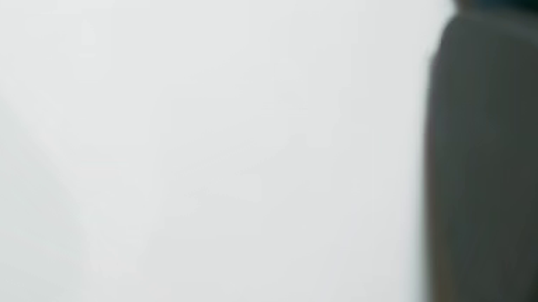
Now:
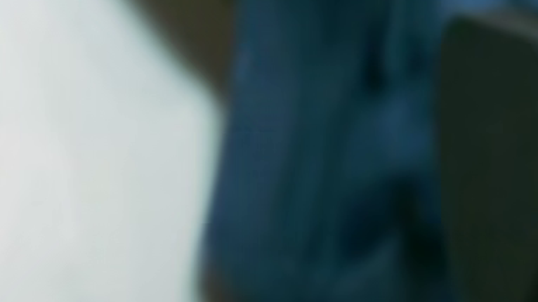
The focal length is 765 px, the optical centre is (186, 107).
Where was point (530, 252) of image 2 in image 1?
on the gripper
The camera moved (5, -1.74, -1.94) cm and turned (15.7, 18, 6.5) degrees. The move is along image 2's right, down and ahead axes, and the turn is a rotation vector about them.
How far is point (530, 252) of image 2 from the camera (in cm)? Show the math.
In image 1: it moves with the camera, so can't triangulate
Depth ≈ 7.5 cm
